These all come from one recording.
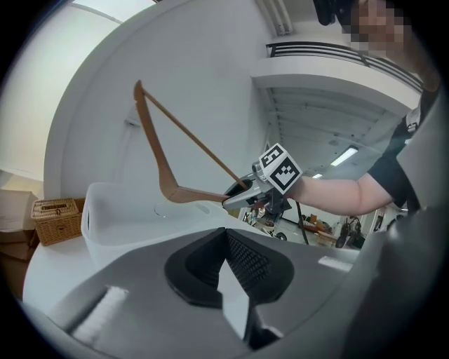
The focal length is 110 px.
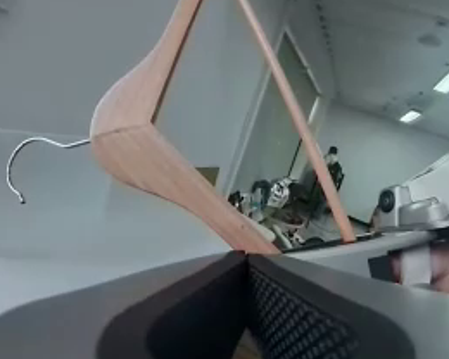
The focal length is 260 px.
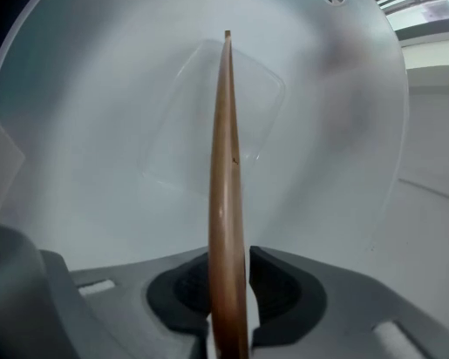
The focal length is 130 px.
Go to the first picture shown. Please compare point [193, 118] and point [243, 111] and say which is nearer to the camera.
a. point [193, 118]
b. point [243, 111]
a
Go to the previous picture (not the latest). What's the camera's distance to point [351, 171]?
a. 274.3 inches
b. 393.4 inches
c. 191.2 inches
c
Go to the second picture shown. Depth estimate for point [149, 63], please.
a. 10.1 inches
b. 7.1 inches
b
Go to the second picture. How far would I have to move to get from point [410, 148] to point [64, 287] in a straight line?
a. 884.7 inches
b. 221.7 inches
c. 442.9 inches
b
